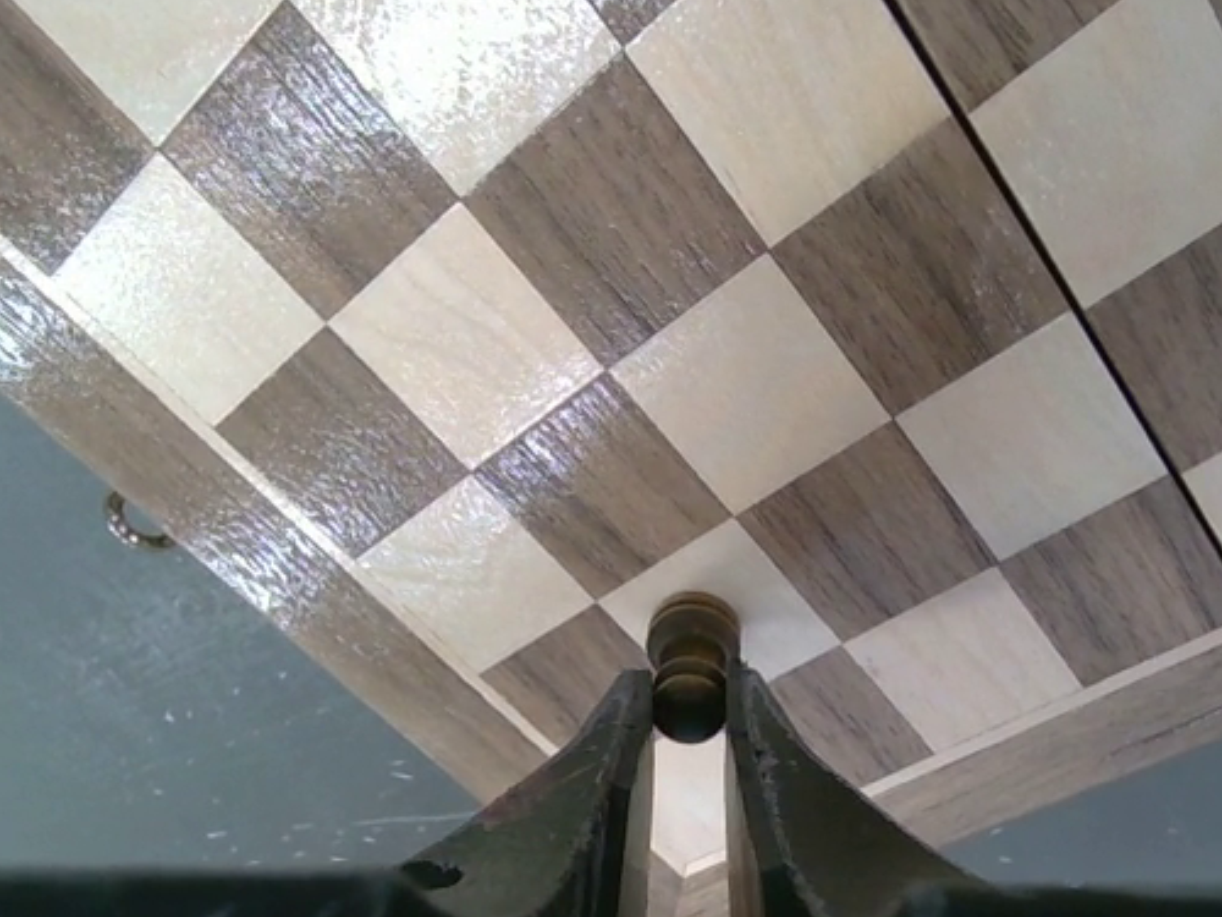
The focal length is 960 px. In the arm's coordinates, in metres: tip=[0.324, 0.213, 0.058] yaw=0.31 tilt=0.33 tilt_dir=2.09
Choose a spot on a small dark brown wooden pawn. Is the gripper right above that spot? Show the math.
Small dark brown wooden pawn: at (690, 632)
Where the gripper would land: (691, 685)
Offset right in the picture: about -0.001 m
Offset up in the picture: about 0.003 m
Picture right, in the arm's axes = (cos(yaw), sin(yaw)) = (cos(0.31), sin(0.31)) = (0.952, 0.305)
Picture up, in the arm's axes = (-sin(yaw), cos(yaw)) = (-0.305, 0.952)
Move = offset right * picture right + offset up * picture up = -0.001 * (0.952, 0.305) + 0.003 * (-0.305, 0.952) = (-0.002, 0.003) m
Target = tip + move = (0.324, 0.213) + (-0.002, 0.003) = (0.322, 0.216) m
Distance to move = sqrt((-0.002)^2 + 0.003^2) = 0.004 m
Lined up (within 0.02 m)? 0.004 < 0.02, so yes
